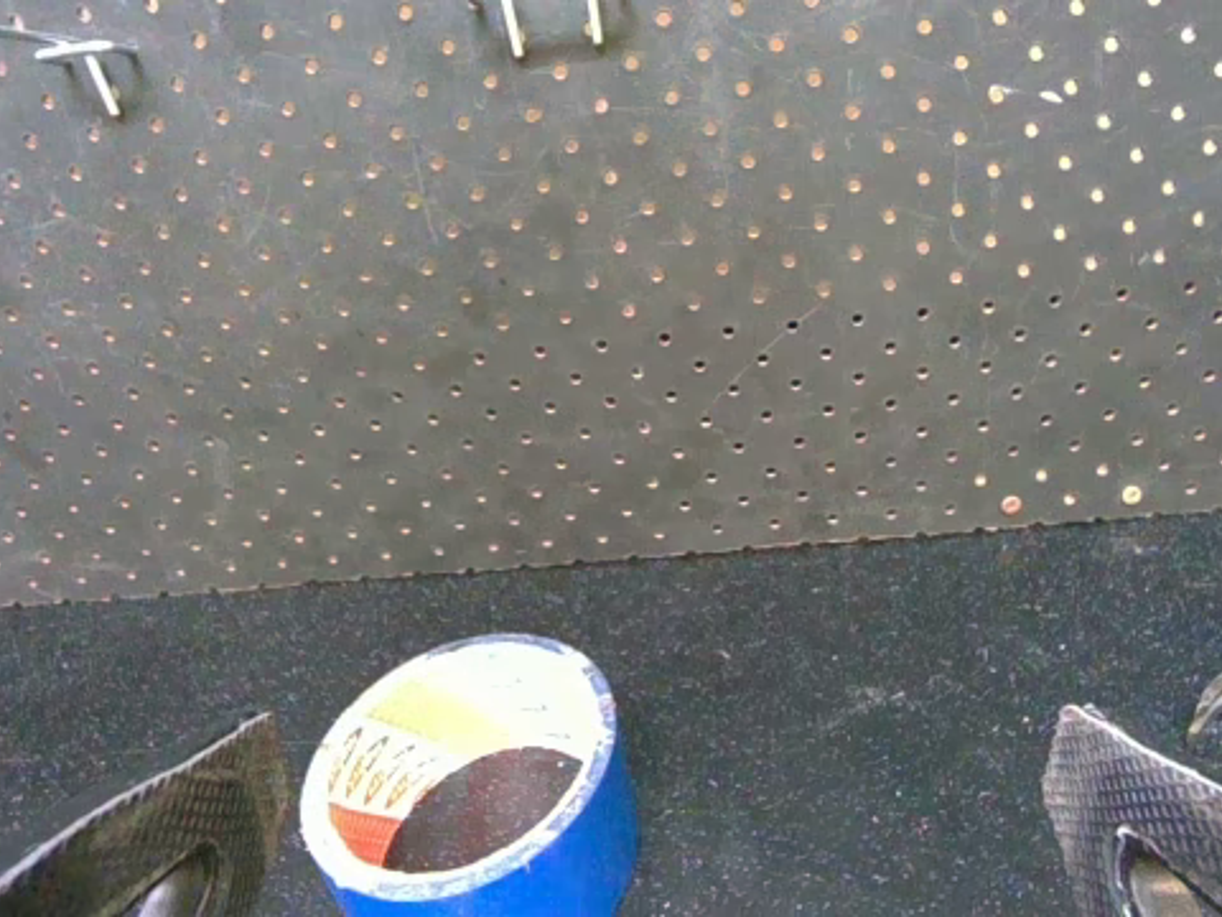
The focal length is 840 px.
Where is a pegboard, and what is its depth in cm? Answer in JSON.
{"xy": [800, 271], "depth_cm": 32.8}
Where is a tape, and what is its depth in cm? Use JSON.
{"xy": [464, 803], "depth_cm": 27.5}
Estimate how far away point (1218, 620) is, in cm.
31.4
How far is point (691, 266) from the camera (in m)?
0.328
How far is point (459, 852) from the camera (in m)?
0.261
